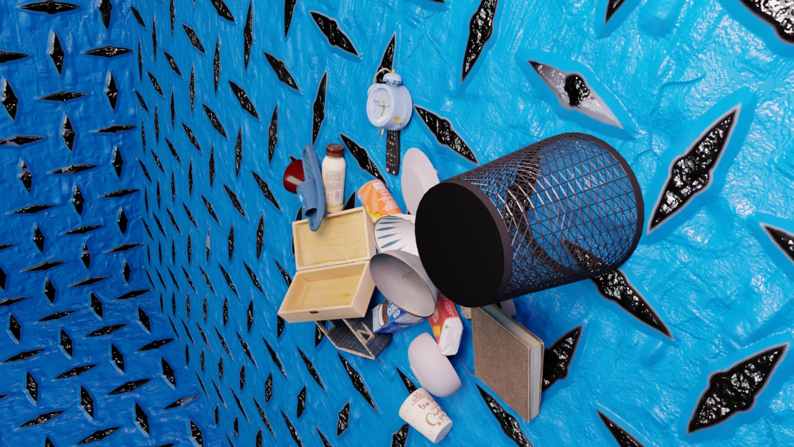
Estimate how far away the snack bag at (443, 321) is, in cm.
110.4
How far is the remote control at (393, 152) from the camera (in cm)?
115.9
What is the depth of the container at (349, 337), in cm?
137.5
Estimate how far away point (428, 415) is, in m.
1.212
